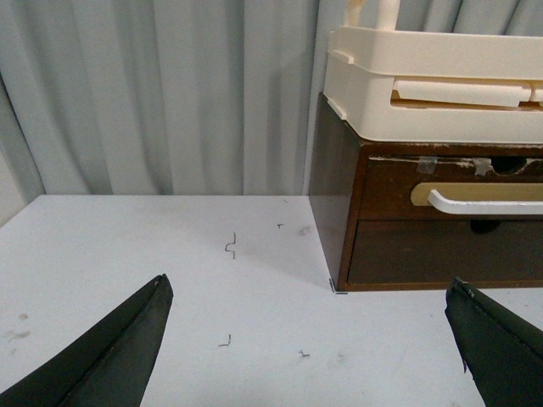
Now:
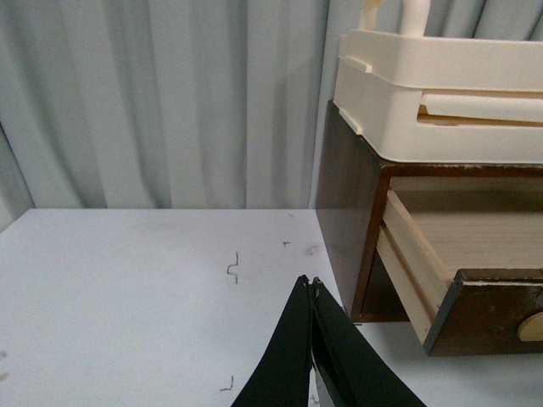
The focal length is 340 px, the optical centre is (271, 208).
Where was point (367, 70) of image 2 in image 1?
[350, 62]
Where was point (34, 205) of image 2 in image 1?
[45, 192]
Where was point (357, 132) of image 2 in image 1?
[342, 118]
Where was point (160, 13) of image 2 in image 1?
[164, 12]
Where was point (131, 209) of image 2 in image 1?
[135, 195]
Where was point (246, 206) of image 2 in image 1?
[243, 192]
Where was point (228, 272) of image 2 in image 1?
[226, 249]
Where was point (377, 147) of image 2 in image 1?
[358, 128]
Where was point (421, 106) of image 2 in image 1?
[393, 91]
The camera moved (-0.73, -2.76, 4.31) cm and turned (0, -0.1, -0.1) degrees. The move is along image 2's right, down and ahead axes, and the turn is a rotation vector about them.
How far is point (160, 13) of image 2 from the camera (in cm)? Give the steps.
In image 1: (164, 12)
Lens distortion: small
With the camera's turn undone = (164, 12) rotated by (0, 0.1, 0.1) degrees = (165, 12)
Shift in x = 165 − 160 = 5 px, too small to triangulate
Depth by eye ≈ 46.4 cm
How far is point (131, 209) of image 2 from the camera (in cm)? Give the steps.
In image 1: (135, 195)
Lens distortion: small
With the camera's turn undone = (135, 195) rotated by (0, 0.1, 0.1) degrees = (136, 195)
Shift in y = 195 − 209 = -14 px
Pixels from centre = 195 − 208 = -13 px
Depth = (focal length × move down − pixels from centre × move ahead) ÷ shift = (340 × (-2.76) − (-13) × 4.31) ÷ (-14) = (-938.4 − (-56.03)) ÷ (-14) = -882.37 ÷ (-14) = 63.0 cm
